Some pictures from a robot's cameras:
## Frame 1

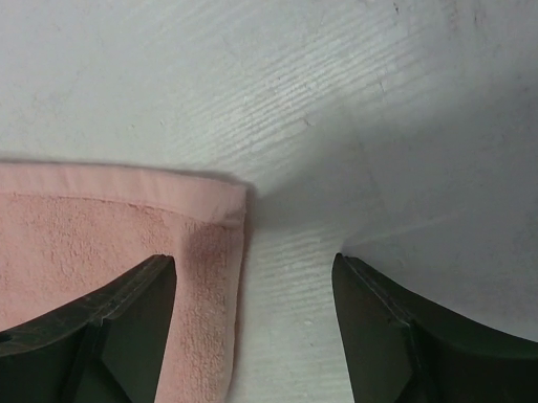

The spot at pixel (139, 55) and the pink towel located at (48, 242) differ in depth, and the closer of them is the spot at pixel (139, 55).
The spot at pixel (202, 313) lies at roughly 17.7 centimetres from the camera.
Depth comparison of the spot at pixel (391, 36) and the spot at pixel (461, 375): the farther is the spot at pixel (391, 36).
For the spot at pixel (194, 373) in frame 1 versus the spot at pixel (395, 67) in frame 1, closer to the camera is the spot at pixel (395, 67) in frame 1.
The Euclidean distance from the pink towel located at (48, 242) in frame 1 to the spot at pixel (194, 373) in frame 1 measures 9.7 centimetres.
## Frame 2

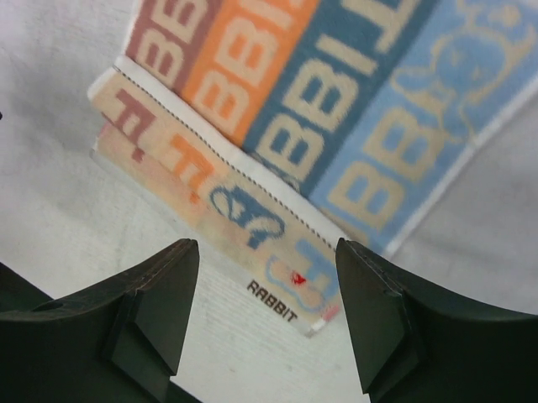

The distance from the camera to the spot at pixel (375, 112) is 20.9 centimetres.
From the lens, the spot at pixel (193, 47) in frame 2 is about 24.0 centimetres away.
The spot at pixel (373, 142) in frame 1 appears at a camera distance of 13.3 centimetres.
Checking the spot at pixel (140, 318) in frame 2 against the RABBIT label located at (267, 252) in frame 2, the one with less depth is the spot at pixel (140, 318) in frame 2.
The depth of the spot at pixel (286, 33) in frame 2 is 21.4 centimetres.
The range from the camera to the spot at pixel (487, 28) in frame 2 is 17.9 centimetres.
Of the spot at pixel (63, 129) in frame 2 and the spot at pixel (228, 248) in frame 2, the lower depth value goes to the spot at pixel (228, 248) in frame 2.
